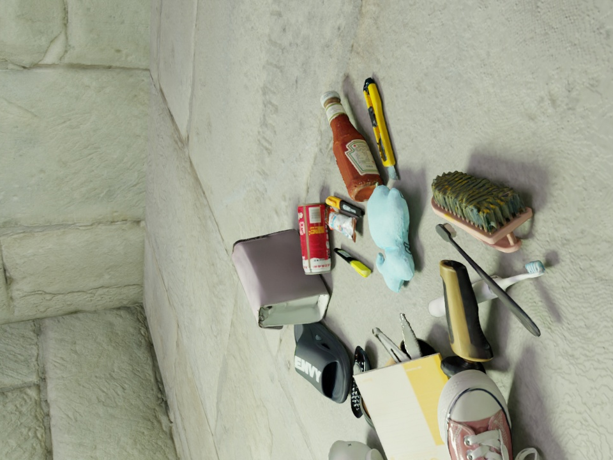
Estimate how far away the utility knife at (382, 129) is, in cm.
90.6
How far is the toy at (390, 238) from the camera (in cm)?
87.9
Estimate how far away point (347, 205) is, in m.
1.027
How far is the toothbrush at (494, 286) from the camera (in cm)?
67.9
